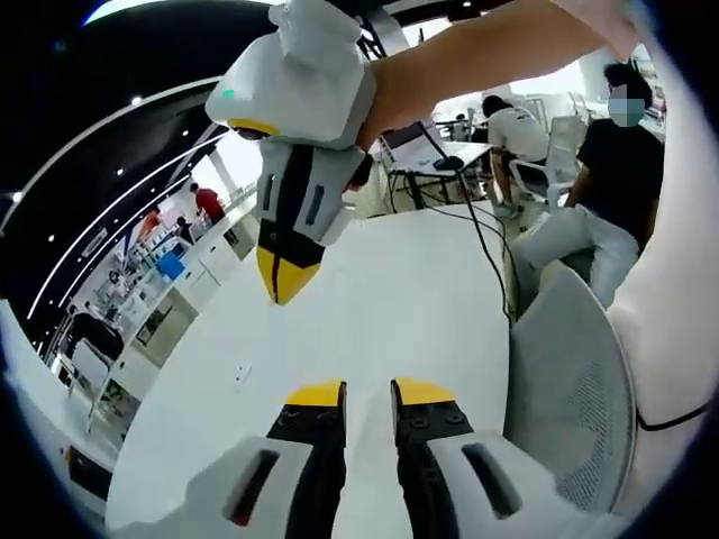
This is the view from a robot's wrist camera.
### If you measured straight from the surface at (379, 240) to the surface at (252, 165) with a ruler, what would you get? I need it in cm.
~522 centimeters

### Okay, how far behind the surface at (503, 289) does the surface at (252, 165) sit? I need it in cm.
Around 420 centimeters, I think.

### So is the surface at (272, 394) further from the camera than 100 centimeters, would you say?
nope

### What's the camera's distance to the surface at (466, 318)? I need it in cm.
About 42 centimeters from the camera.

### The surface at (379, 240) is how far from the camera? I need it in cm.
It's 76 centimeters away.

### If I'm looking through this camera, how far away is the surface at (248, 358)? I need it in cm.
Roughly 56 centimeters.

### How far is the surface at (503, 289) from the surface at (265, 400)? I need it in cm.
The distance is about 56 centimeters.

### Does the surface at (265, 400) lie beyond 90 centimeters of the camera?
nope

